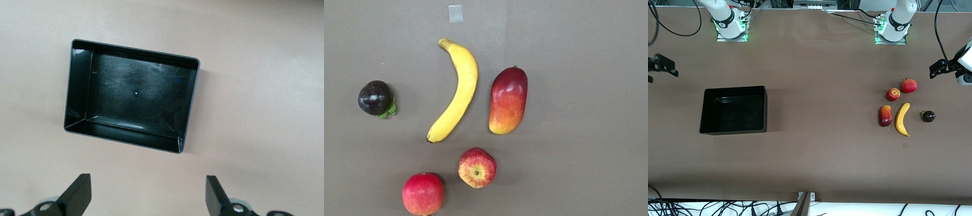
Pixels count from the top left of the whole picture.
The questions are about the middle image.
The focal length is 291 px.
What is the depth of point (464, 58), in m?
0.506
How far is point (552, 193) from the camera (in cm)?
57.4
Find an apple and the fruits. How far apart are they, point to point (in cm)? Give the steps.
Apple: pixel (476, 168), depth ≈ 50.8 cm
Fruits: pixel (422, 195), depth ≈ 51.8 cm
Gap in the image plane ≈ 10.8 cm
Depth gap = 51.8 - 50.8 = 1.0 cm
Straight-line distance = √(gap in the image plane² + depth gap²) = √(10.8² + 1.0²) = 10.8 cm
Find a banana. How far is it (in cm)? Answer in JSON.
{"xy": [458, 89], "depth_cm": 51.8}
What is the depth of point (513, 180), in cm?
57.2
